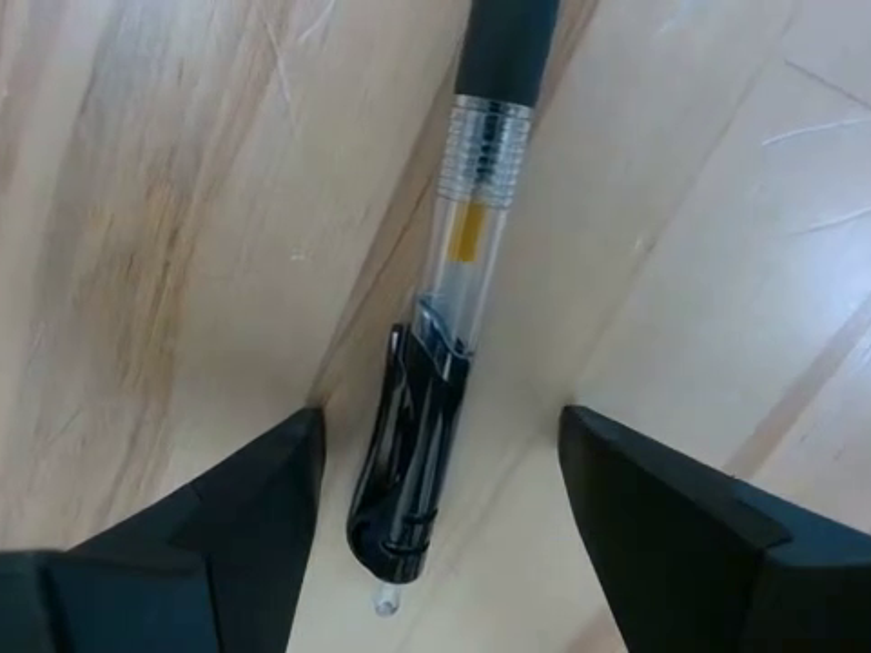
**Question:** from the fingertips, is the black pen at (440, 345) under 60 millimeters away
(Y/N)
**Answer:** Y

